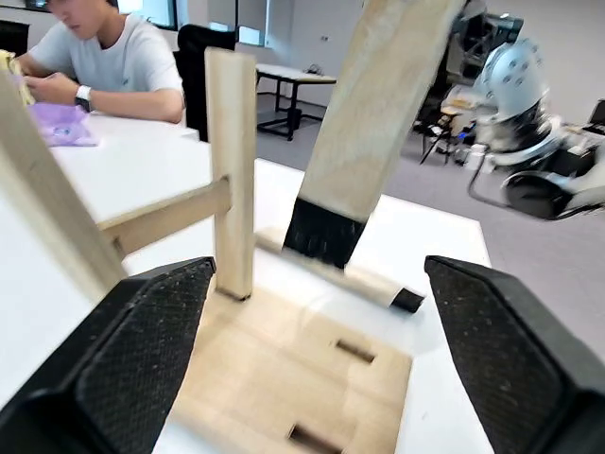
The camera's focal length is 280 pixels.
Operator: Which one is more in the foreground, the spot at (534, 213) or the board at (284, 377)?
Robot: The board at (284, 377).
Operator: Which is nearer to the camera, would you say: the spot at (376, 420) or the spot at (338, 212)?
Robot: The spot at (338, 212).
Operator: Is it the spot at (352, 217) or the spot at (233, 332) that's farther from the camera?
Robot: The spot at (233, 332).
